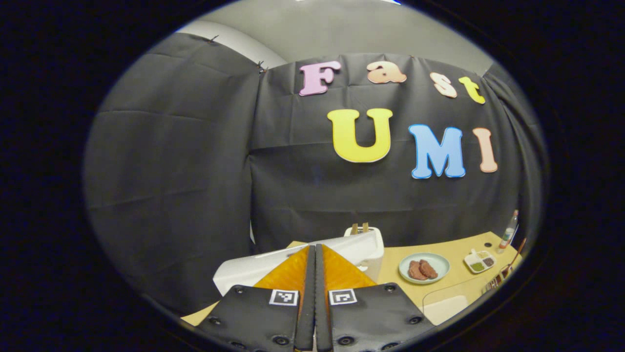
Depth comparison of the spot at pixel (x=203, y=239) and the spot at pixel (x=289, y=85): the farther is the spot at pixel (x=289, y=85).
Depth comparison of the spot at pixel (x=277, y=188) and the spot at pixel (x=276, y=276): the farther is the spot at pixel (x=277, y=188).
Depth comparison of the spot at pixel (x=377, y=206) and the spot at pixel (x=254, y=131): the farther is the spot at pixel (x=254, y=131).
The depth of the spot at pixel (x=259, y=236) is 39.8 in.
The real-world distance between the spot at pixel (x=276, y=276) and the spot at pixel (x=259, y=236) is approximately 42.3 in.
